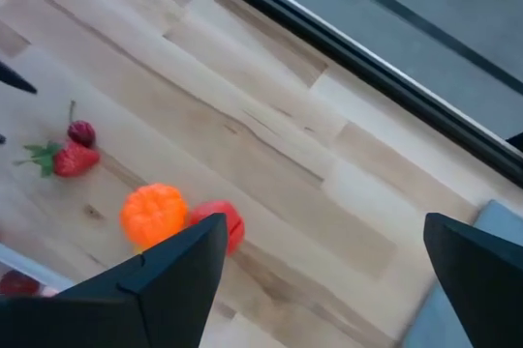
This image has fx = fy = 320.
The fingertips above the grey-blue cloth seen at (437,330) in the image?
Yes.
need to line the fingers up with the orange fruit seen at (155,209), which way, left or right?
Left.
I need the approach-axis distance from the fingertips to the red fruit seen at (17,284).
0.101 metres.
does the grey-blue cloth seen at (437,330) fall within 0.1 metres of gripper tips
No.
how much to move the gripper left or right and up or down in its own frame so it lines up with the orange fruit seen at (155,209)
0.131 metres to the left, 0.059 metres down.
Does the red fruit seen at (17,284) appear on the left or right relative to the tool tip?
Left.
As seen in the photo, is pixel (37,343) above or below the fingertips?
Below.
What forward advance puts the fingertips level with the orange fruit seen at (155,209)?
0.129 metres.
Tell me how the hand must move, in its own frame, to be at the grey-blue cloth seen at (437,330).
0.109 metres to the right, 0.180 metres down, 0.122 metres forward.
